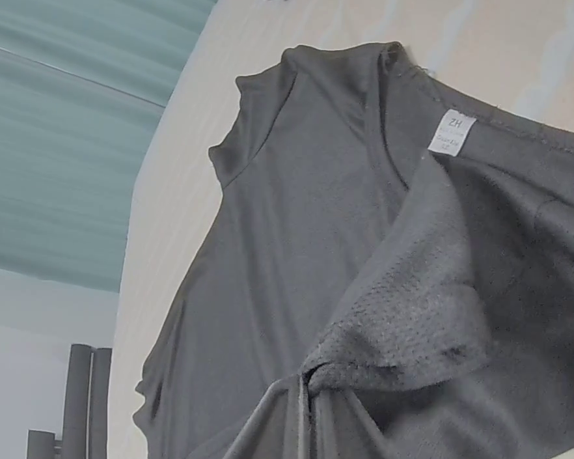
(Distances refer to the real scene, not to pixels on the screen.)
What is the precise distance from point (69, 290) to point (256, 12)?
2499mm

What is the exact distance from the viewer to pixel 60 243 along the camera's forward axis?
2.143 meters

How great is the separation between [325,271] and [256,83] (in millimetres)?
279

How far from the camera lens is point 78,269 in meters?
2.358

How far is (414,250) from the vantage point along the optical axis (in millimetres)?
108

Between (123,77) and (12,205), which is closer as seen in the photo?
(123,77)

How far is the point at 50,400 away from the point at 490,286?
2.574 meters

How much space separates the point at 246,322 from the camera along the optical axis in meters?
0.289

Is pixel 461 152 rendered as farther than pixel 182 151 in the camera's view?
No

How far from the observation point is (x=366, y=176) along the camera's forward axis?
0.205 meters

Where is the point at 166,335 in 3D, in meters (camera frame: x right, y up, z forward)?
(-0.179, -0.158, 0.478)

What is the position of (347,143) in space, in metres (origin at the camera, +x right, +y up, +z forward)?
(0.042, 0.059, 0.226)

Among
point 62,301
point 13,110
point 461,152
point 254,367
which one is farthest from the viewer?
point 62,301

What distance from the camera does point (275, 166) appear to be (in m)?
0.308

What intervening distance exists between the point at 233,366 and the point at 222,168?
0.732 ft

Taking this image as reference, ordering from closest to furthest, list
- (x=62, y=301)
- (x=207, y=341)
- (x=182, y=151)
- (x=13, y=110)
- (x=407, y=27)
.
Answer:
1. (x=407, y=27)
2. (x=207, y=341)
3. (x=182, y=151)
4. (x=13, y=110)
5. (x=62, y=301)

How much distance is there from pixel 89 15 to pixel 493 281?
1.846 metres

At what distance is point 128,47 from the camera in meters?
1.434

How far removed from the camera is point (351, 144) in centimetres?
22.3

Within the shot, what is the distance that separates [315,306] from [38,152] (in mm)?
2125

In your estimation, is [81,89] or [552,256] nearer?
[552,256]

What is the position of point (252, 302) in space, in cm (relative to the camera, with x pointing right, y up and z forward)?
(-2.9, -6.1, 28.2)

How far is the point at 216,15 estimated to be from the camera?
970 mm
